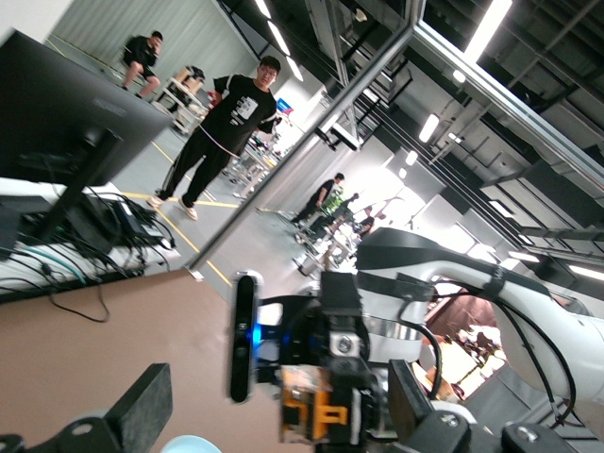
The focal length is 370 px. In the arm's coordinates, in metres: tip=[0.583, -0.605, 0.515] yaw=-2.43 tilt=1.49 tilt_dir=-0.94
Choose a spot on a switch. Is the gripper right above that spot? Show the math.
Switch: pixel (317, 414)
Where the gripper would land: below the picture
Error right in the picture ≈ 0.051 m
Error up in the picture ≈ 0.041 m
Picture right, in the arm's axes = (cos(yaw), sin(yaw)) = (cos(-2.43), sin(-2.43)) = (-0.757, -0.653)
Picture up, in the arm's axes = (-sin(yaw), cos(yaw)) = (0.653, -0.757)
Move = error right × picture right + error up × picture up = 0.051 × (-0.757, -0.653) + 0.041 × (0.653, -0.757) = (-0.012, -0.064) m
Target = tip + move = (0.583, -0.605) + (-0.012, -0.064) = (0.571, -0.669) m
Distance to move = √((-0.012)² + (-0.064)²) = 0.065 m
Lined up (within 0.02 m)? 0.065 ≥ 0.02, so no
